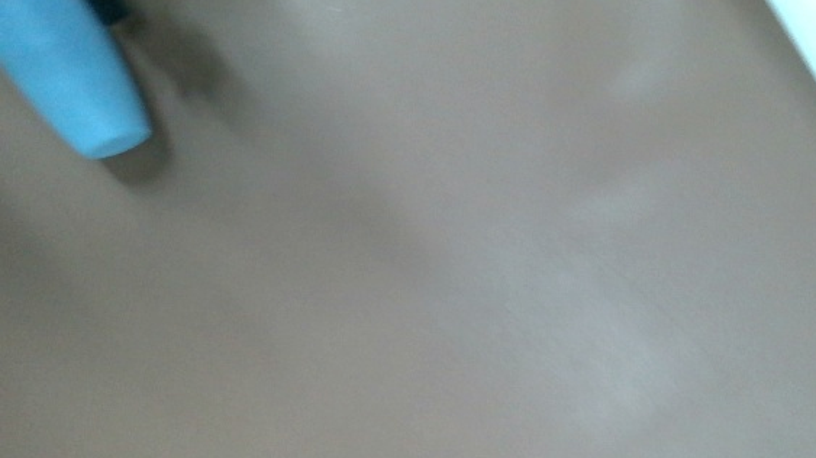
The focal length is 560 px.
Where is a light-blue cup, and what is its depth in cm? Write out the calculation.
Position in the image: (63, 60)
Opposite edges: (29, 99), (112, 39)
Apparent size = sqrt((112 - 29)^2 + (99 - 39)^2) = 102 px
True size ≈ 7.3 cm
Distance from the camera = focal length * true size / apparent size = 560 * 7.3 / 102 = 40.1 cm
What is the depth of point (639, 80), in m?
0.47
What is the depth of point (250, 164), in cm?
46.9
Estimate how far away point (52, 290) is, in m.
0.48
